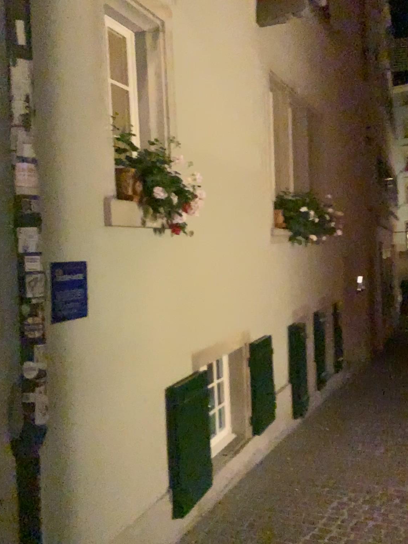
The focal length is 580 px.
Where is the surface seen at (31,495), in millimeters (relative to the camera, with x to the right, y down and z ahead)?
(-723, 935, 2452)

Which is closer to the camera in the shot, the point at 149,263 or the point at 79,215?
the point at 79,215

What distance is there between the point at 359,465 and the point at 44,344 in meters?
3.42

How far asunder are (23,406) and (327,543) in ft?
7.32

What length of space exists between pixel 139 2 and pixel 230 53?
1.53 meters

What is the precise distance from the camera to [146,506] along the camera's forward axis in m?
3.35

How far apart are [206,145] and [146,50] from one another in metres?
0.93

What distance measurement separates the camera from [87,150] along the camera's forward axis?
2.88 metres

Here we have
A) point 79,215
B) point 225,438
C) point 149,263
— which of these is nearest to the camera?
point 79,215

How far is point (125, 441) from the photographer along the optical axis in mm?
3144

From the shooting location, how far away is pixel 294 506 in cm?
414

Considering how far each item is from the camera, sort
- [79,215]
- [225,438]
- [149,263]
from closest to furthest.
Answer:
[79,215] < [149,263] < [225,438]

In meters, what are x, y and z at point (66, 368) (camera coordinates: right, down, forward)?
(-0.64, 0.45, 2.70)

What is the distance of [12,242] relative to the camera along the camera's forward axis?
2286 mm

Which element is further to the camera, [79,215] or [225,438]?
[225,438]

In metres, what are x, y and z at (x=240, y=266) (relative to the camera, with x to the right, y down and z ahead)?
(0.32, -0.05, 4.91)

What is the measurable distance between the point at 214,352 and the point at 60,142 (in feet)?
7.50

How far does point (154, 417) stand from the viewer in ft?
11.4

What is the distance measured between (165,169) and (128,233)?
1.39 feet

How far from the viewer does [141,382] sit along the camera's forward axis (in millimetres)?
3325

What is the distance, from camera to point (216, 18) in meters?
4.49

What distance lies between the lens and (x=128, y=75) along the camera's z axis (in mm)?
3314
